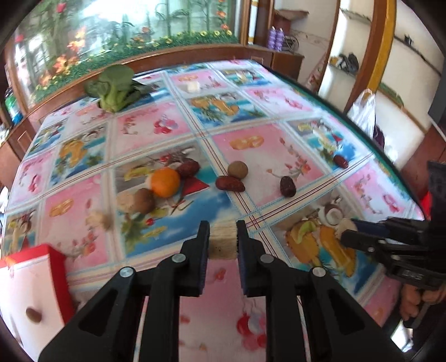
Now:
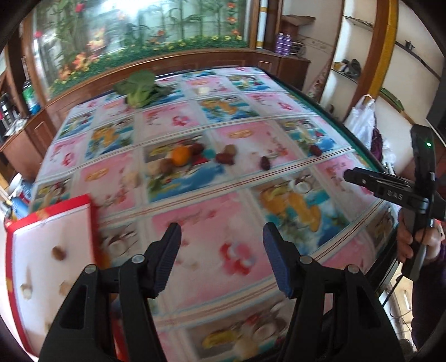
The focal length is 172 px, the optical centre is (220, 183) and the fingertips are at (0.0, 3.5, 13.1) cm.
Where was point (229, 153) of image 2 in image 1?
[236, 173]
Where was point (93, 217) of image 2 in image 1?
[57, 272]
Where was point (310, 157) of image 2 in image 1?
[336, 171]
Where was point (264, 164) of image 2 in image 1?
[287, 187]
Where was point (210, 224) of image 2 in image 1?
[220, 291]
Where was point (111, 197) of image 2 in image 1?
[77, 244]
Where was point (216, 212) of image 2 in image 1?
[226, 270]
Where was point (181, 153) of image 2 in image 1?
[165, 179]
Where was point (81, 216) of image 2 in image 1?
[45, 270]
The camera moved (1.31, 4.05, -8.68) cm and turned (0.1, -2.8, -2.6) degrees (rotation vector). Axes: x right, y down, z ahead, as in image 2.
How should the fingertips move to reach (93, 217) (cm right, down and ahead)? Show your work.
Match in image 1: (57, 272)
Lens distortion: too large to triangulate
Estimated depth: about 19.1 cm
Right of the camera: about -18.1 cm
Down from the camera: about 4.8 cm
Offset = (right, down, depth) - fingertips = (-18.1, 4.8, 19.1) - (0.0, 3.5, 13.1) = (-18.1, 1.3, 6.0) cm
If I closed now, would that point be between the fingertips? no
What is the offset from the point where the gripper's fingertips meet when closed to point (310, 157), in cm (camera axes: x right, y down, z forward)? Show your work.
Match in image 1: (336, 171)
Lens distortion: too large to triangulate
Estimated depth: about 29.7 cm
Right of the camera: about 17.4 cm
Down from the camera: about -5.1 cm
Offset = (right, down, depth) - fingertips = (17.4, -5.1, 29.7) - (0.0, 3.5, 13.1) = (17.4, -8.6, 16.6) cm
If I closed now, would that point be between the fingertips? no
